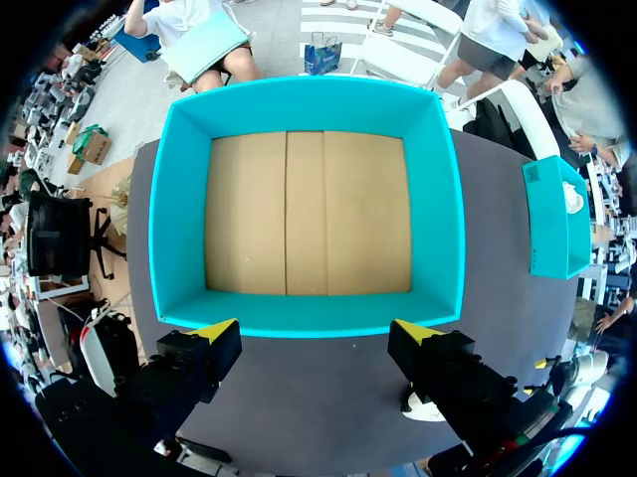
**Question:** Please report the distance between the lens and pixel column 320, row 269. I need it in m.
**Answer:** 0.332 m.

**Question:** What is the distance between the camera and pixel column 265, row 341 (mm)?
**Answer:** 338 mm.

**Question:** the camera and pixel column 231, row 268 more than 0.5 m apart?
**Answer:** No.

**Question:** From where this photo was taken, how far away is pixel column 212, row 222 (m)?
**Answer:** 0.332 m.

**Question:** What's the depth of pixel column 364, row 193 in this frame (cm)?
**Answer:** 33.3 cm.

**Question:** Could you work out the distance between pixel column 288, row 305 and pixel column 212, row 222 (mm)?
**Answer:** 193 mm.

